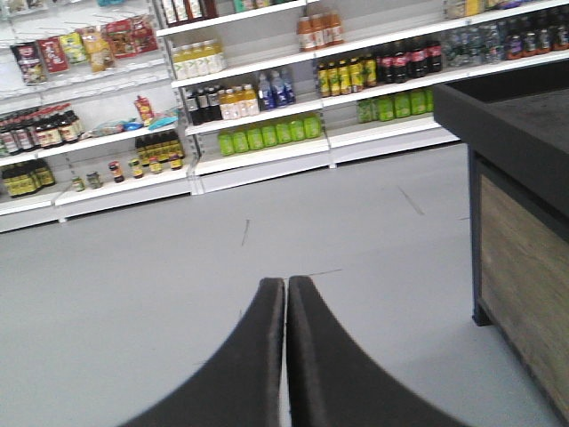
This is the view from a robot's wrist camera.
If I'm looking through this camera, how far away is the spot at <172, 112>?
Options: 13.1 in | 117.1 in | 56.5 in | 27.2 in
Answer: 117.1 in
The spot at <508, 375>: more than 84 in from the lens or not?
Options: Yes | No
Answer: No
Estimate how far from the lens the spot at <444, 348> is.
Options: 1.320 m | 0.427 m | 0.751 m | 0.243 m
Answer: 1.320 m
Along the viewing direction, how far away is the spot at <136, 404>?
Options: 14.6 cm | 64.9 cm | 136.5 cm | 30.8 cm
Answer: 136.5 cm
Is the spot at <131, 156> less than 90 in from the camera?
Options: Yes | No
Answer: No
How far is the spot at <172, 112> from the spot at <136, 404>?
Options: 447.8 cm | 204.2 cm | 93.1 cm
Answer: 204.2 cm
